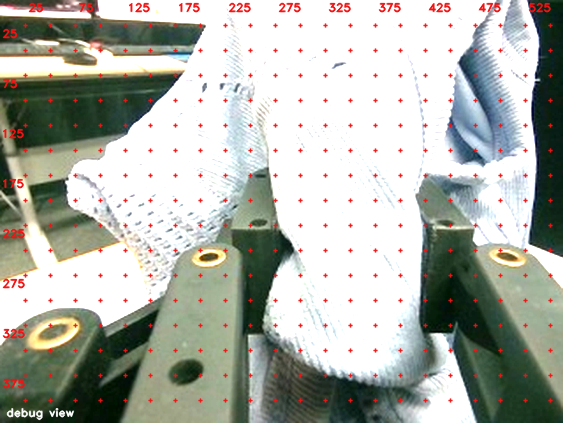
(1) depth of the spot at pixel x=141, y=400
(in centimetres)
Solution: 4.8
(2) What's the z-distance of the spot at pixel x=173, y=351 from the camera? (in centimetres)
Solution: 5.5
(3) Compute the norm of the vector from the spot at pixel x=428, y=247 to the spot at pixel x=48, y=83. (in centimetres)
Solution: 150.1
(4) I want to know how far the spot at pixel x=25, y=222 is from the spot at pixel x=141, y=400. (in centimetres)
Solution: 193.4
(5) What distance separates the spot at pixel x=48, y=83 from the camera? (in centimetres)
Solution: 128.9
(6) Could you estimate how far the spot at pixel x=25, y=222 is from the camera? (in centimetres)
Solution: 167.1
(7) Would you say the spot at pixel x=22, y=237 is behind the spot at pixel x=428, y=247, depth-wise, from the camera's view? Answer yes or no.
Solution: yes
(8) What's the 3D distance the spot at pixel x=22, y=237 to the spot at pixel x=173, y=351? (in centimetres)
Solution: 203.8
